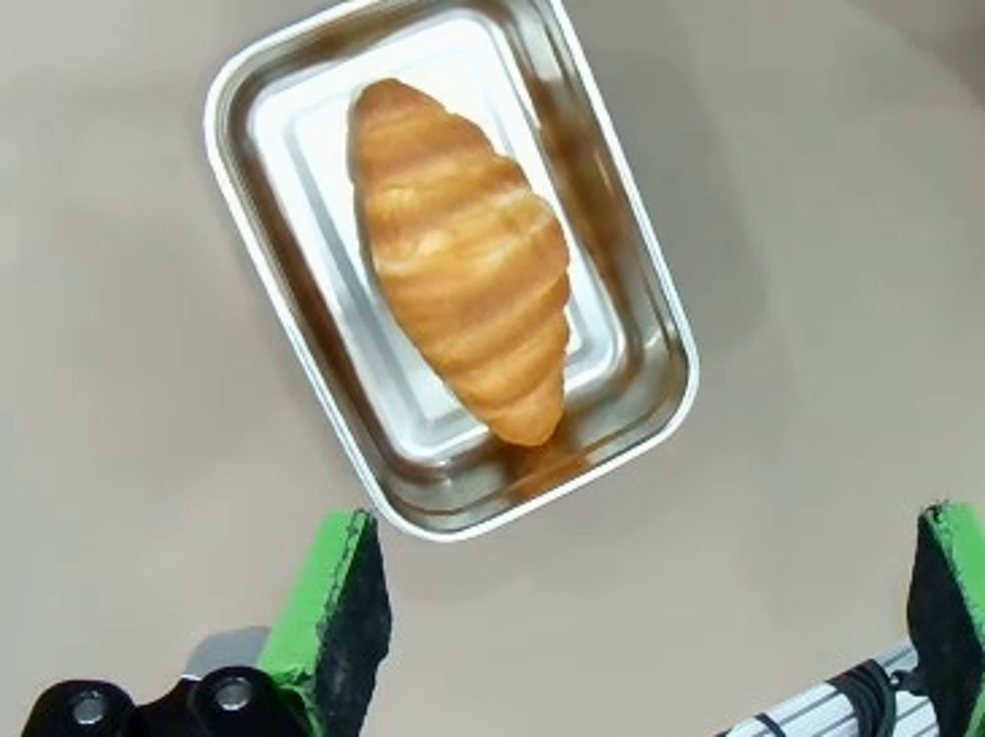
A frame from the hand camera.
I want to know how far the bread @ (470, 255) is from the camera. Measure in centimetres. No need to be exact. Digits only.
33
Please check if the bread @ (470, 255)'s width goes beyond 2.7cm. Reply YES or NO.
YES
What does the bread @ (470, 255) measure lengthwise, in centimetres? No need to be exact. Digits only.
13
